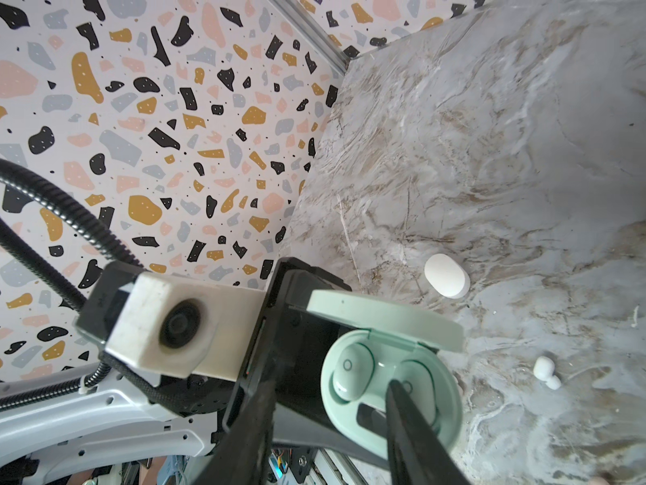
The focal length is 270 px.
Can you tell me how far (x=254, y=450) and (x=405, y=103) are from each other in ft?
1.879

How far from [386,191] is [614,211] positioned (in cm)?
29.6

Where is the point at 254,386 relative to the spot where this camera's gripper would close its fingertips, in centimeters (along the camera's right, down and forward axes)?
(-3.8, 2.3, 5.3)

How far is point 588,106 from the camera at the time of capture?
11.81 inches

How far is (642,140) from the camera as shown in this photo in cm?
25.9

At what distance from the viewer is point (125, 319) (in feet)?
0.339

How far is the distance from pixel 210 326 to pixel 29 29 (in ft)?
2.157

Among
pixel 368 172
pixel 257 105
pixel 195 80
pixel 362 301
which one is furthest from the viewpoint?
pixel 257 105

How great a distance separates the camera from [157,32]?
1.782 feet

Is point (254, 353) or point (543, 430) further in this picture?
point (543, 430)

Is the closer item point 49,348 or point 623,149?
point 623,149

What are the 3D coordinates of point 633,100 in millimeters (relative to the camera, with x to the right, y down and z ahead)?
(325, -139, 272)

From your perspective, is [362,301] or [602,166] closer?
[362,301]

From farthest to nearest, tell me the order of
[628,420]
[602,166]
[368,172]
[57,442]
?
[368,172] → [57,442] → [602,166] → [628,420]

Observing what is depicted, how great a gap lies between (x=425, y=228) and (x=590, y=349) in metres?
0.220

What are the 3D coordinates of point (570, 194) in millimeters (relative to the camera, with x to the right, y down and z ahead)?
(274, -49, 290)

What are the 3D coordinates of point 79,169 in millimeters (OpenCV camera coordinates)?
(-464, -131, 526)

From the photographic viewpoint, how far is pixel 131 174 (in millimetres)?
572

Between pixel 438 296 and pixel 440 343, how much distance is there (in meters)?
0.310

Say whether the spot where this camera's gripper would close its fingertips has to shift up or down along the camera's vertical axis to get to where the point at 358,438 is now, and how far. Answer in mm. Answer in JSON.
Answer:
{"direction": "down", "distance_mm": 23}

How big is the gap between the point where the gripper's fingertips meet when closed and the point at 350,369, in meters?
0.026

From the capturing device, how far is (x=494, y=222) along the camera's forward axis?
34.0 cm

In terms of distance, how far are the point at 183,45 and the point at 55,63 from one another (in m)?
0.216

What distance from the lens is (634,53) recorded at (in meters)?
0.282

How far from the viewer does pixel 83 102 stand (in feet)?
1.670

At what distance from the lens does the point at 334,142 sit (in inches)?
26.31

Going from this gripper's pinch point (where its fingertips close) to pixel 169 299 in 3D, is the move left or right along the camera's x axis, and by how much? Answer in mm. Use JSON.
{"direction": "left", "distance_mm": 58}
